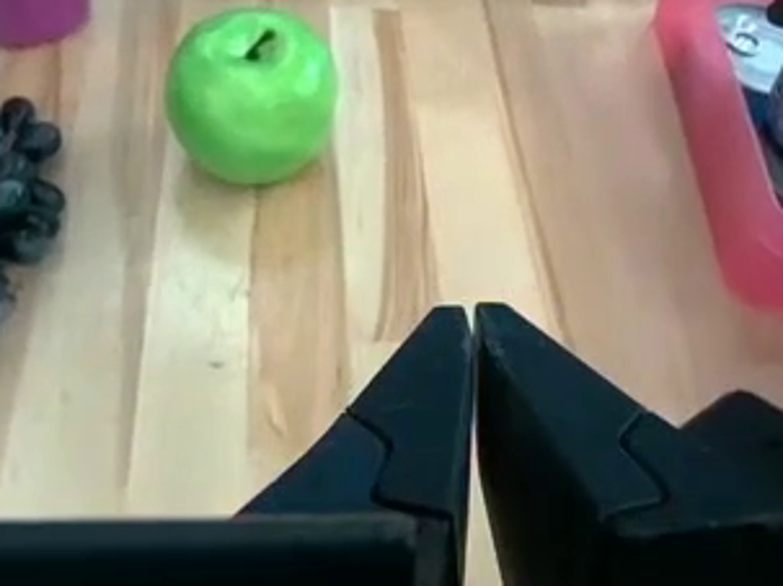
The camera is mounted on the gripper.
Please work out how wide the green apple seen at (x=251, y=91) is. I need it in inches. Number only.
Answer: 3.0
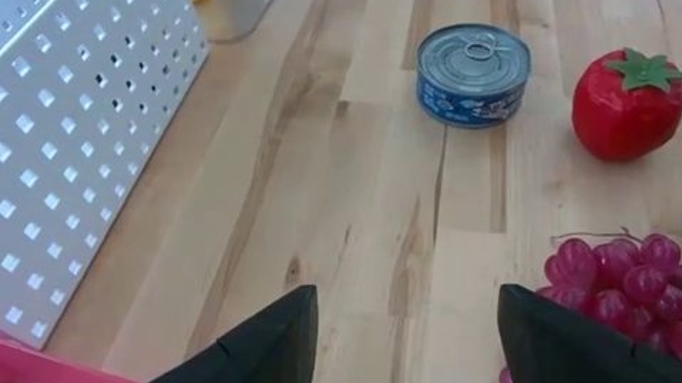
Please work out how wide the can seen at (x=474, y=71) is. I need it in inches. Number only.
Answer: 3.1
